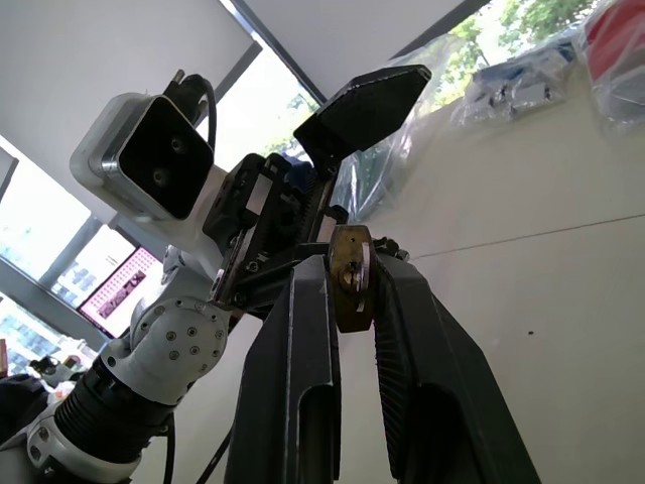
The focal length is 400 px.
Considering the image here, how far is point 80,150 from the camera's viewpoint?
14.8 centimetres

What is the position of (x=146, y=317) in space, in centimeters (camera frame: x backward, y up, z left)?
(-21.7, -4.1, 9.3)

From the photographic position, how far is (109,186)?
14.8cm

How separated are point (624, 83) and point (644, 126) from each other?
3.6 cm

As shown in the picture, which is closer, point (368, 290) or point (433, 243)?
point (368, 290)

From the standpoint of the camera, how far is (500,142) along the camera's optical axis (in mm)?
456

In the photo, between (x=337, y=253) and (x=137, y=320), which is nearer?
(x=337, y=253)

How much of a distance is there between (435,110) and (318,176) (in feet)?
1.489

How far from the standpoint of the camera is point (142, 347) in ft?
0.695

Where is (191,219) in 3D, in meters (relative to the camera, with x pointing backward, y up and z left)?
(-0.169, 0.010, 0.053)

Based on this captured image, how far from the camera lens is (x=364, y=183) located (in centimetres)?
55.8

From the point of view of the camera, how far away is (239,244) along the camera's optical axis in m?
0.165

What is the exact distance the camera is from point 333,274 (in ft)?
0.307

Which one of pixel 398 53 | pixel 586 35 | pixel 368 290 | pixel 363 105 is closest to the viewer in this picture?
pixel 368 290

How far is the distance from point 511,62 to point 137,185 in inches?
18.15

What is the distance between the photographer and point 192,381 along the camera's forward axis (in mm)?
231

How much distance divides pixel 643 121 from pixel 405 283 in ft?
1.076

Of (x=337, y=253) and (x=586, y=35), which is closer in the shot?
(x=337, y=253)

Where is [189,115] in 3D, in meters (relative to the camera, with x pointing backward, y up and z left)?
(-0.187, 0.059, 0.060)

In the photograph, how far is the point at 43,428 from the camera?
212 millimetres

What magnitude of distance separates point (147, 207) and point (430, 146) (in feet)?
1.634

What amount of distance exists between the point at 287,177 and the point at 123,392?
0.146 m

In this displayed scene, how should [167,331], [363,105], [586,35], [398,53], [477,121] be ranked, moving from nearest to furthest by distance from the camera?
[363,105], [167,331], [586,35], [477,121], [398,53]
